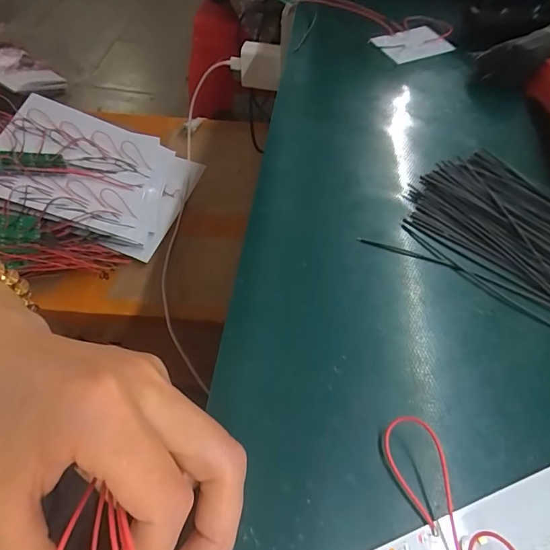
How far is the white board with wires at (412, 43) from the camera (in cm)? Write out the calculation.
Endpoints: (369, 40), (454, 49)
Real span ≈ 8.2 cm
Apparent span = sqrt((454 - 369)^2 + (49 - 40)^2) = 85 px
Focal length ≈ 410 px
Depth = focal length * real span / apparent span = 410 * 8.2 / 85 = 39.6 cm
